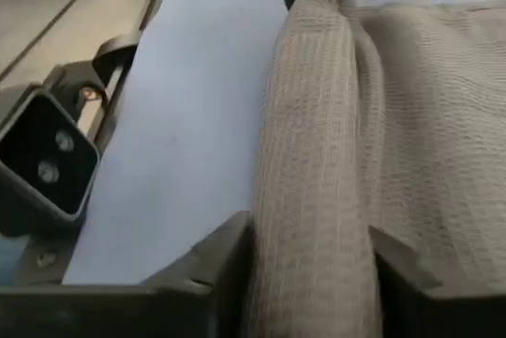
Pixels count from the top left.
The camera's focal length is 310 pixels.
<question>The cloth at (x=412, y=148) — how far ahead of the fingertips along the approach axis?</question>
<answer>37 mm</answer>
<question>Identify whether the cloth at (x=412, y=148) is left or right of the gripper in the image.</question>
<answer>right</answer>
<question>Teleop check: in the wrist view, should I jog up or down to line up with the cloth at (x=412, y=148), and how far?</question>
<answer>17 mm up</answer>
